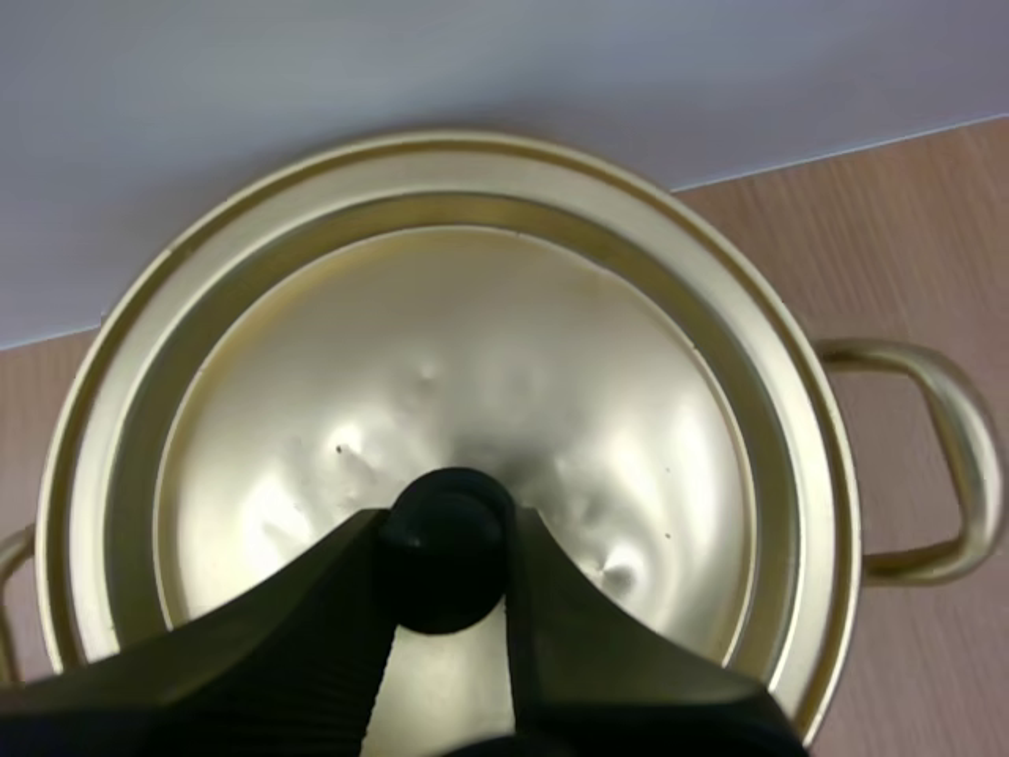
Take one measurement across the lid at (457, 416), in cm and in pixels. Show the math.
True size: about 17.6 cm
Edge pixels: (77, 382), (845, 452)
Apparent size = sqrt((845 - 77)^2 + (452 - 382)^2) = 771 px
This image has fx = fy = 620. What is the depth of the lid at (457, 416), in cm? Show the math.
Depth = focal length * true size / apparent size = 620 * 17.6 / 771 = 14.2 cm
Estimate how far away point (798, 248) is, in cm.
21.0
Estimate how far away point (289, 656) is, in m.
0.07
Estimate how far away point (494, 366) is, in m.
0.15
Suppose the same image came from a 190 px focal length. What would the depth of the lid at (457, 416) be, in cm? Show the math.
Depth = focal length * true size / apparent size = 190 * 17.6 / 771 = 4.3 cm
